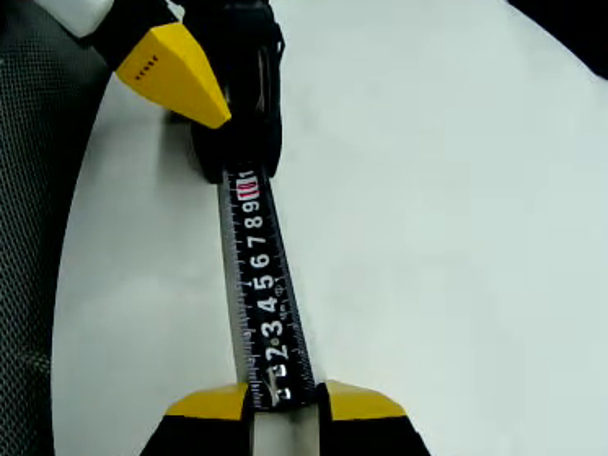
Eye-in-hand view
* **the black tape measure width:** 2.4 centimetres.
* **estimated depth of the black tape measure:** 11.3 centimetres.
